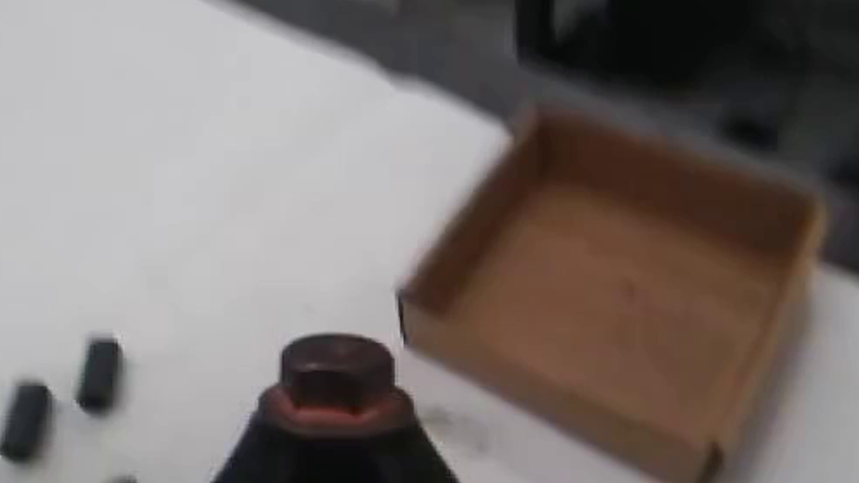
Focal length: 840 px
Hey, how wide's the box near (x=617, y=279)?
15.5cm.
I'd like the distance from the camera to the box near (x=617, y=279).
44.9cm.
